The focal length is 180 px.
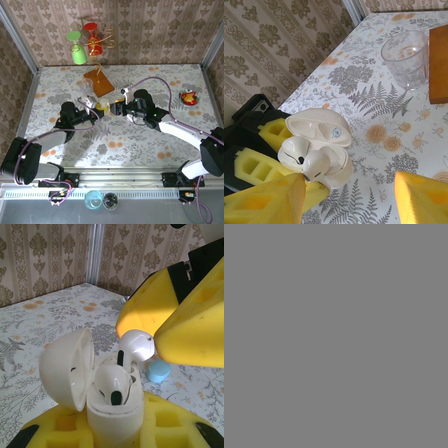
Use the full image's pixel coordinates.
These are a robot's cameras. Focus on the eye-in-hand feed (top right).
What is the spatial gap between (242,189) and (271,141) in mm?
37

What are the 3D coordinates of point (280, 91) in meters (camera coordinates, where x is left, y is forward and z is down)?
(0.201, 0.674, -0.075)

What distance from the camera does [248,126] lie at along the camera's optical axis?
14.4cm

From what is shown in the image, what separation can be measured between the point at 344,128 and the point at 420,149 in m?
0.23

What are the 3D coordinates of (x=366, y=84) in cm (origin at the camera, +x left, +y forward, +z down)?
(-7.5, 45.0, -6.8)

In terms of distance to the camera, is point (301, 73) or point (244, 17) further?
point (301, 73)

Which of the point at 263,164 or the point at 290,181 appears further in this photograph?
the point at 263,164

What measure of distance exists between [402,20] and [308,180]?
1.898 ft

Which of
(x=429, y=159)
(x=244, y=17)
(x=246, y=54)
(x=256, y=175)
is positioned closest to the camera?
(x=256, y=175)

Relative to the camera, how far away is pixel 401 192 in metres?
0.08

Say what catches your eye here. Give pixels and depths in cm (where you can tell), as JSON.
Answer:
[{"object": "case", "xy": [339, 163], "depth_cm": 10.5}, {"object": "clear glass", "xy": [405, 58]}]

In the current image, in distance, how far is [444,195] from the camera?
6.9 cm

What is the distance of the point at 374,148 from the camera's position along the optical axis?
33.6 cm

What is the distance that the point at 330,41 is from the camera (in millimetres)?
716

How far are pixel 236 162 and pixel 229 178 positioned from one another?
1.1 cm

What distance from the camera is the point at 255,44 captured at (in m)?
0.58

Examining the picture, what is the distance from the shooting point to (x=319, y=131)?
4.47 inches

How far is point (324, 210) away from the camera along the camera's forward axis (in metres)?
0.32
